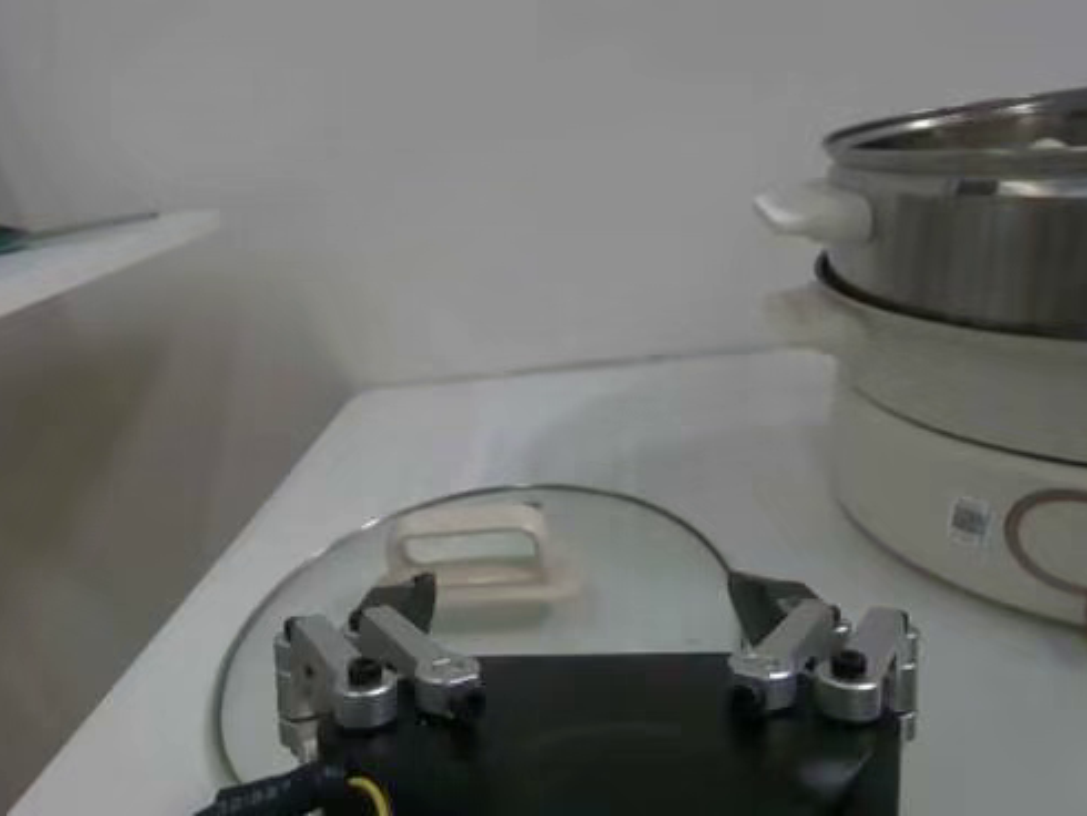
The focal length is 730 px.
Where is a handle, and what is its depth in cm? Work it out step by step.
Position in the image: (828, 213)
Edges: (757, 211), (870, 211)
Apparent size = 870 - 757 = 113 px
Actual size ≈ 5.7 cm
Depth = focal length * actual size / apparent size = 730 * 5.7 / 113 = 36.8 cm
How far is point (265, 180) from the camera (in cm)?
71.0
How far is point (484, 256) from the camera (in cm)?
72.1
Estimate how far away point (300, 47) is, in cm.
66.0
